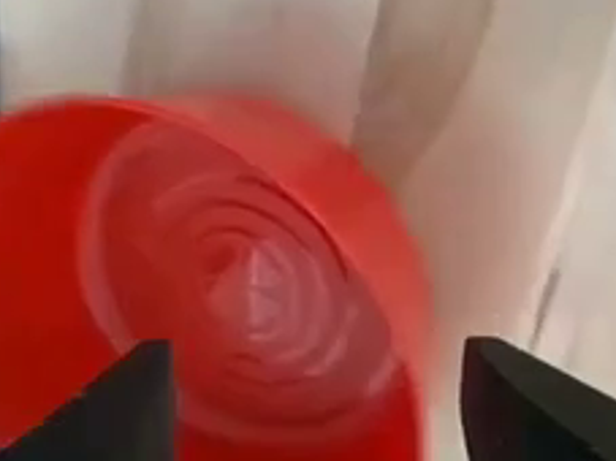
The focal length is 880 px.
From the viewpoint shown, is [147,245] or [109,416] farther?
[147,245]

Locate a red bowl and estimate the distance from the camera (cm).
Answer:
(210, 334), 22.6 cm

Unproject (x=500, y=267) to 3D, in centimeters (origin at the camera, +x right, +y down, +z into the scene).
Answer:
(4.0, 0.8, 18.6)

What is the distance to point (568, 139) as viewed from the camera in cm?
16.9

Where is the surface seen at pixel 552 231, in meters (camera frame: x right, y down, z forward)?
(0.048, 0.000, 0.178)

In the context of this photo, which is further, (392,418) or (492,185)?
(392,418)

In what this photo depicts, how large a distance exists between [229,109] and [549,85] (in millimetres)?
60

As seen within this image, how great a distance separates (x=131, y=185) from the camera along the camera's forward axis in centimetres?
21.4

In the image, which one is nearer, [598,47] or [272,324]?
[598,47]

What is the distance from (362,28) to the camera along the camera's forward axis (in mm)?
178

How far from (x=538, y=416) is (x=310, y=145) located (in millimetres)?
100

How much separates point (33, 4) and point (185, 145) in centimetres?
5.1

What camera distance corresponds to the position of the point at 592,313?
181mm

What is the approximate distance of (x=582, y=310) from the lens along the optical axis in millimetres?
182

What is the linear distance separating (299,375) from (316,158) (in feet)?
0.231

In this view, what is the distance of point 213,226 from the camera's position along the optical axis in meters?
0.213

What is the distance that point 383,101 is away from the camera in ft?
0.598

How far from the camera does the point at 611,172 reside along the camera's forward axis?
168mm
